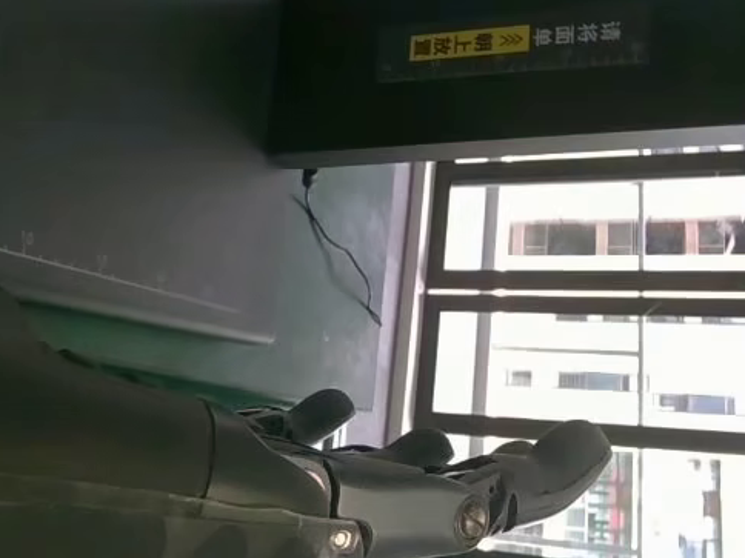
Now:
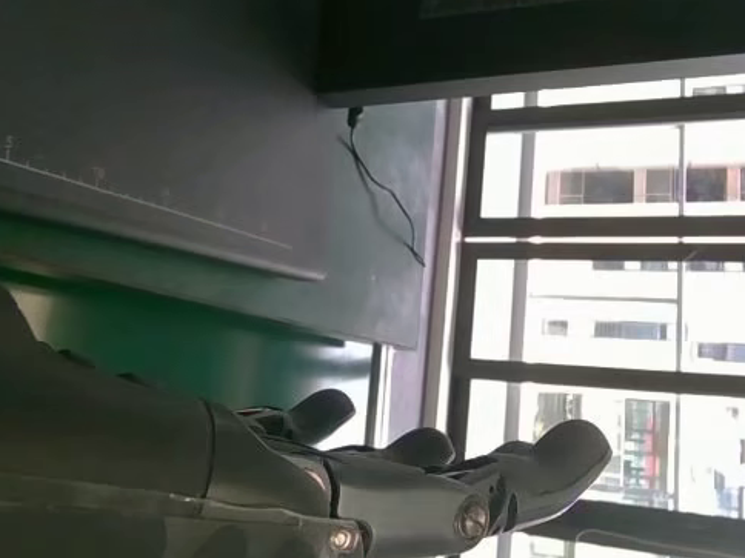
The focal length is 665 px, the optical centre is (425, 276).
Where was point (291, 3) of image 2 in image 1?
[245, 66]
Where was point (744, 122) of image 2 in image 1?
[699, 180]
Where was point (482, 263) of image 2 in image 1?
[445, 315]
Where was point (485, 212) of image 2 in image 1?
[449, 264]
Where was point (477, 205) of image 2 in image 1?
[441, 256]
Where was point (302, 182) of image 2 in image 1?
[251, 244]
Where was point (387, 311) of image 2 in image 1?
[341, 371]
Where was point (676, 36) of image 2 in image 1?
[625, 108]
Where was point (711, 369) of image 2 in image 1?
[672, 422]
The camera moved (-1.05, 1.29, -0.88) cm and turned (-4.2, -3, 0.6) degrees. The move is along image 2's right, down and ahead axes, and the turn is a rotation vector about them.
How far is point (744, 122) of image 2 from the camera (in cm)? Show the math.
Same point in image 1: (699, 180)
Lens distortion: small
Corrected for the turn = (699, 180) rotated by (4.2, 3, -0.6) degrees = (743, 124)
Shift in y = 124 - 122 = 2 px, too small to triangulate
Depth ~ 280.4 cm
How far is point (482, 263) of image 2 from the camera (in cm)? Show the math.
Same point in image 1: (445, 315)
Lens distortion: small
Corrected for the turn = (445, 315) rotated by (4.2, 3, -0.6) degrees = (480, 266)
Shift in y = 266 - 263 = 3 px, too small to triangulate
Depth ~ 311.2 cm
